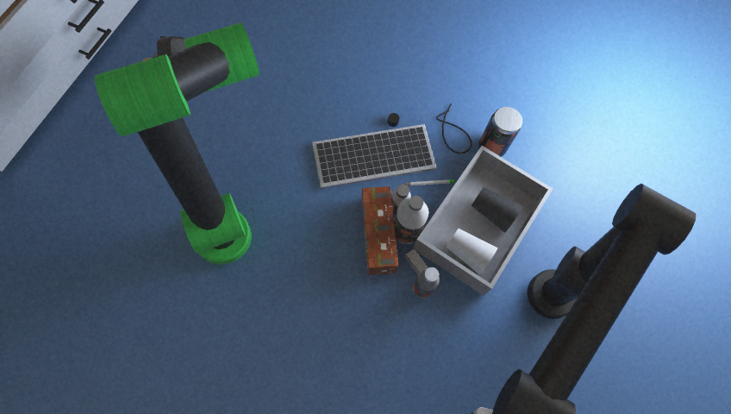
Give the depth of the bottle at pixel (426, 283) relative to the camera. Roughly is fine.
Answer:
~1.1 meters
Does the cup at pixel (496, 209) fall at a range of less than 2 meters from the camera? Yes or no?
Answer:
yes
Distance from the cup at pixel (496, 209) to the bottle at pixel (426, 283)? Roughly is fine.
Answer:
~0.3 meters
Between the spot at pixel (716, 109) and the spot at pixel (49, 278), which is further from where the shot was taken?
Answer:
the spot at pixel (716, 109)
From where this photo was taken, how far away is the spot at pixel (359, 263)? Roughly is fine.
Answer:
~1.3 meters
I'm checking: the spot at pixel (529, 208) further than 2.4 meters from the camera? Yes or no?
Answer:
no
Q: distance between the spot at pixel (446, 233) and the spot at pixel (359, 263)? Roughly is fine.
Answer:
~0.2 meters
